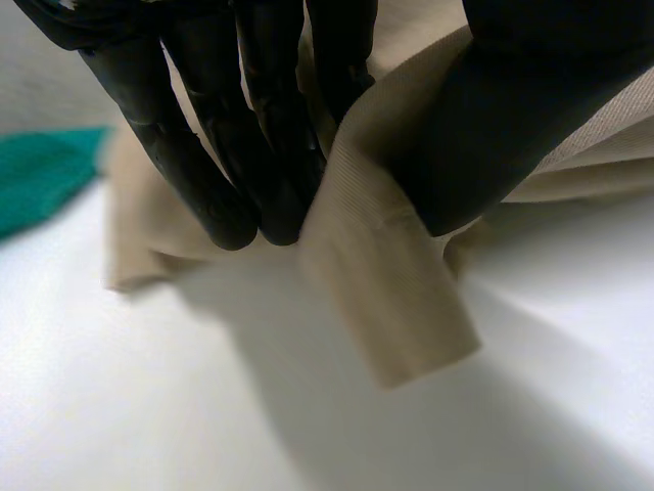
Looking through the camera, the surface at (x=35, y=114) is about 534mm away.
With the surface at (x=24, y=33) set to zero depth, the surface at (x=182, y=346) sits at -312mm.
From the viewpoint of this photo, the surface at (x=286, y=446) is 132mm away.
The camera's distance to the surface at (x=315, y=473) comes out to 122mm.
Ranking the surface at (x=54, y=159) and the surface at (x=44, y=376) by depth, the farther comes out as the surface at (x=54, y=159).
